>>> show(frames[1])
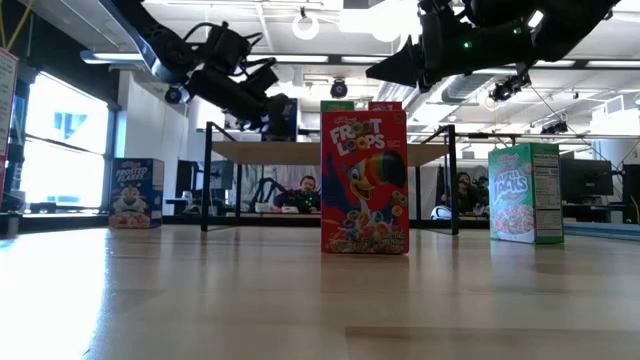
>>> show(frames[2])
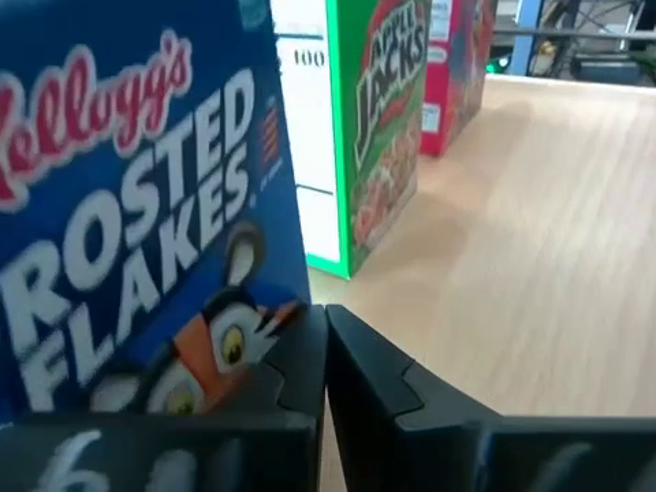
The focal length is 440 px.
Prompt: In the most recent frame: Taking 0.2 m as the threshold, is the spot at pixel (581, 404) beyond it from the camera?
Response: Nope

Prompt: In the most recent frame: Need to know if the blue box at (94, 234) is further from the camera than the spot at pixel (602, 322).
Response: Nope

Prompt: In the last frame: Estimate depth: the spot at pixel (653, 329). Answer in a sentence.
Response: The camera is 0.152 m from the spot at pixel (653, 329).

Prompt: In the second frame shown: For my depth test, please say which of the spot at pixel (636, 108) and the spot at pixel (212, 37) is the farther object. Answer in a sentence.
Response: That would be the spot at pixel (636, 108).

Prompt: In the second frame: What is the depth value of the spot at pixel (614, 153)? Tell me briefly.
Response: Close to 0.234 m.

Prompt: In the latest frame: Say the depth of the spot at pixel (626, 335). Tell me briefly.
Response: About 0.151 m.

